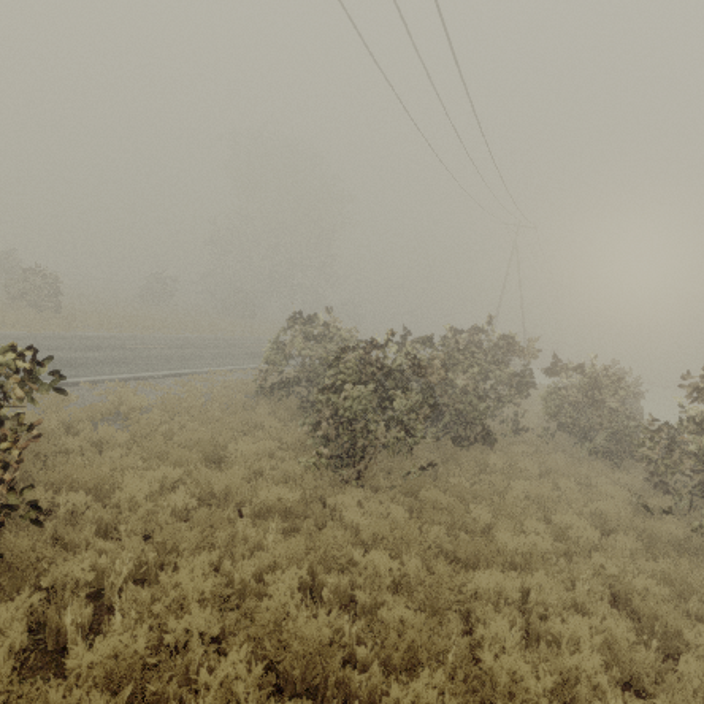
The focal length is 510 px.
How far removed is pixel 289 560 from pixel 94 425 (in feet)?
22.4

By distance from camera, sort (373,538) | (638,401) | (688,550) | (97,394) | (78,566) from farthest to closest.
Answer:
(638,401)
(97,394)
(688,550)
(373,538)
(78,566)

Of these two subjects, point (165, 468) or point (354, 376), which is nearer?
point (165, 468)

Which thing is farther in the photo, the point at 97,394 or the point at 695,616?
the point at 97,394

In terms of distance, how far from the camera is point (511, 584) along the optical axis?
662 cm

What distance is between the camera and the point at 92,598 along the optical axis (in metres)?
6.06

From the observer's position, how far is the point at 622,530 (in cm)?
951

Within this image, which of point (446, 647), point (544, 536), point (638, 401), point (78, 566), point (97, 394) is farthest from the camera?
point (638, 401)

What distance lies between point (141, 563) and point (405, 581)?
3.25m

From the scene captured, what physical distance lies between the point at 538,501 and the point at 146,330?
2317 centimetres

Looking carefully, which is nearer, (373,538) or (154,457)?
(373,538)

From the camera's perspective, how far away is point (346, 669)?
4.98 metres

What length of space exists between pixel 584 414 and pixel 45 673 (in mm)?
13831

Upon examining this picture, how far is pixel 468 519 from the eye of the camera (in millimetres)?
8785

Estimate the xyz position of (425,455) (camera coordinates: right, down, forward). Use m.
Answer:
(1.80, 2.44, 12.02)

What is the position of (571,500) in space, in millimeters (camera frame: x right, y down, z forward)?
(4674, 3126, 10472)

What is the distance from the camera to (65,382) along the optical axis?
14044 mm

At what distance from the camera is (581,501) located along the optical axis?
34.4 ft
